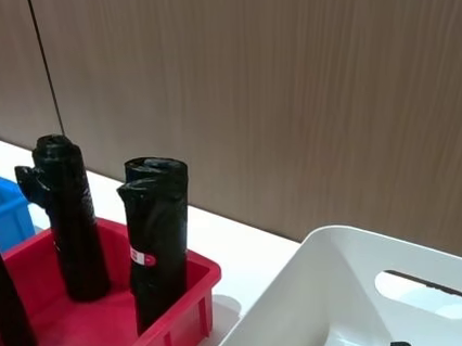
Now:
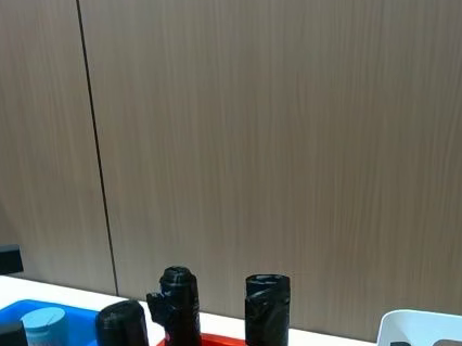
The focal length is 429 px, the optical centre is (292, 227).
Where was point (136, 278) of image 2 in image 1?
[84, 141]
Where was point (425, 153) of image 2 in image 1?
[423, 1]
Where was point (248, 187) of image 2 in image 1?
[193, 36]
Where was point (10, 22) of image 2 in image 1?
out of view
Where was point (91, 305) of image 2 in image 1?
hidden
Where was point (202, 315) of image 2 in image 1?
hidden
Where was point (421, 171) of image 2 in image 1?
[414, 31]
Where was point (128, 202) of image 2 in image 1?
[63, 46]
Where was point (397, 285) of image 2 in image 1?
[367, 187]
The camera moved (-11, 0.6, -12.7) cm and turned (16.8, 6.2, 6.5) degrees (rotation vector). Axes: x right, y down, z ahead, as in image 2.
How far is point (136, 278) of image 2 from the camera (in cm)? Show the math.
Match in image 1: (84, 141)
Lens distortion: small
Without the rotation = (84, 141) rotated by (-16.8, -6.2, -6.5) degrees = (23, 295)
Shift in x = 23 - 136 = -113 px
Pixels from centre = 23 - 292 = -269 px
Depth = (focal length · move right - pixels from centre · move ahead) / shift = (429 · (-11) - (-269) · (-12.7)) / (-113) = (-4719 - 3416.3) / (-113) = -8135.3 / (-113) = 72.0 cm
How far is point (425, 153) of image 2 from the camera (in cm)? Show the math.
Match in image 1: (423, 1)
Lens distortion: small
Without the rotation = (423, 1) rotated by (-16.8, -6.2, -6.5) degrees = (347, 138)
Shift in x = 347 - 425 = -78 px
Pixels from centre = 347 - 292 = 55 px
Depth = (focal length · move right - pixels from centre · move ahead) / shift = (429 · (-11) - 55 · (-12.7)) / (-78) = (-4719 - (-698.5)) / (-78) = -4020.5 / (-78) = 51.5 cm
